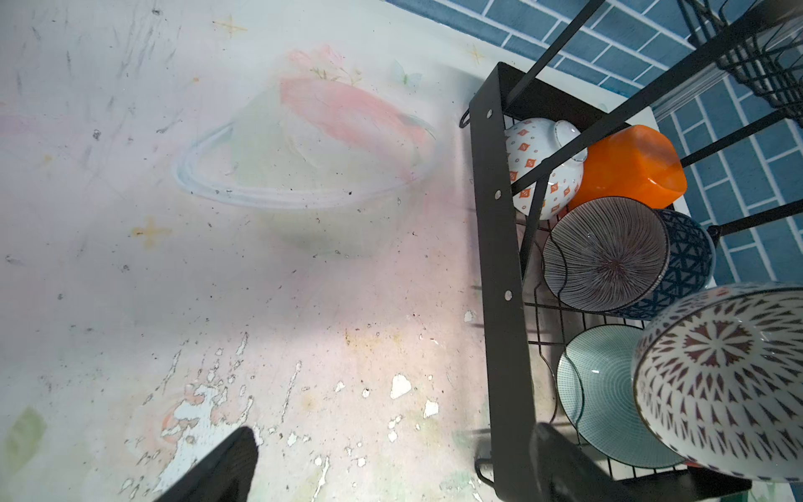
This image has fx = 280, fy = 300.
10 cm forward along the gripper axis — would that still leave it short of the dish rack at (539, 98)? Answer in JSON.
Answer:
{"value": true}
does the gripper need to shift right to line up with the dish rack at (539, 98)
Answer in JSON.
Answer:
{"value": true}
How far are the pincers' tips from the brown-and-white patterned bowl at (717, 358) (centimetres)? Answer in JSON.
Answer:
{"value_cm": 24.3}
